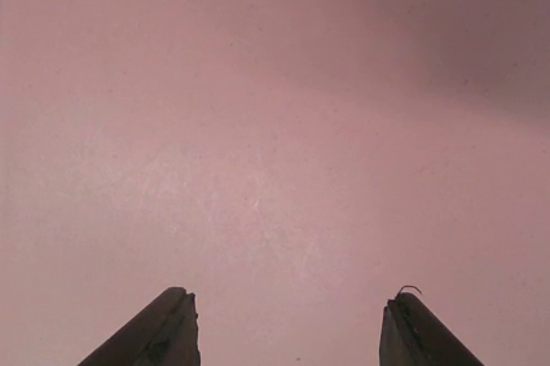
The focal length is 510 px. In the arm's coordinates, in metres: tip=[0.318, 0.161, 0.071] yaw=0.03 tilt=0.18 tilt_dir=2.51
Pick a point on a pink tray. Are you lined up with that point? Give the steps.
Pink tray: pixel (285, 75)
Where the gripper would land: (322, 191)
Error right in the picture ~ -0.011 m
Error up in the picture ~ 0.034 m
Picture right, in the arm's axes = (cos(yaw), sin(yaw)) = (cos(0.03), sin(0.03)) = (1.000, 0.030)
Picture up, in the arm's axes = (-sin(yaw), cos(yaw)) = (-0.030, 1.000)
Move = error right * picture right + error up * picture up = -0.011 * (1.000, 0.030) + 0.034 * (-0.030, 1.000) = (-0.012, 0.034) m
Target = tip + move = (0.318, 0.161) + (-0.012, 0.034) = (0.306, 0.195) m
Length of the move = sqrt((-0.012)**2 + 0.034**2) = 0.036 m
Lined up (within 0.02 m)? 0.036 >= 0.02, so no
